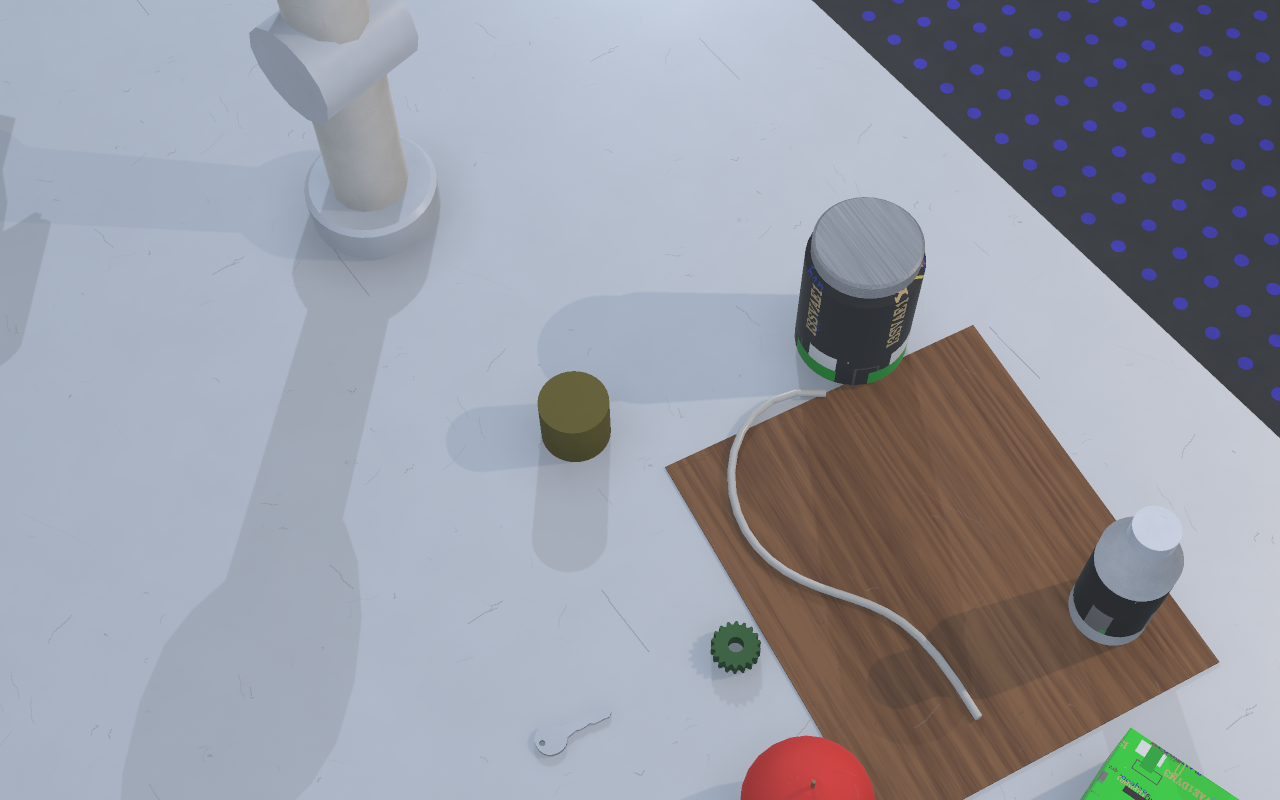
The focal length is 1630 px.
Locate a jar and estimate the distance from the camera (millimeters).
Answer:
(859,290), 1073 millimeters

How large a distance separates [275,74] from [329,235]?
0.516ft

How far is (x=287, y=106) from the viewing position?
131.5cm

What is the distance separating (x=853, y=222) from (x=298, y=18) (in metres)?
0.386

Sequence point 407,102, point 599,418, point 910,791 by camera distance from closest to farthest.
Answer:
point 910,791 < point 599,418 < point 407,102

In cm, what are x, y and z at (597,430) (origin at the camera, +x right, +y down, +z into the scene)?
(-2.9, 2.1, 112.4)

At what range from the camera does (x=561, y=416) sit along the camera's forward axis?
1.121 meters

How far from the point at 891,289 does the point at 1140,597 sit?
25.1 centimetres

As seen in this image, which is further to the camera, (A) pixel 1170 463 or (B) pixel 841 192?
(B) pixel 841 192

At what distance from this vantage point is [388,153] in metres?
1.177

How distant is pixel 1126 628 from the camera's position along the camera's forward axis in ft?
3.445

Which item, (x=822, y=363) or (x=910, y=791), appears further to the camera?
(x=822, y=363)

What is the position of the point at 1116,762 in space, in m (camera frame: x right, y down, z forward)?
(0.283, 0.215, 0.971)

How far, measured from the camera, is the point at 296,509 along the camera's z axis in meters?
1.134

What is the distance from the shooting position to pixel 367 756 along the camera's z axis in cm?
104.6

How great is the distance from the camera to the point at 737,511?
1.122 meters

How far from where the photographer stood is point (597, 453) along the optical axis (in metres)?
1.151

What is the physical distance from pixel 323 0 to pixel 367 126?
0.127m
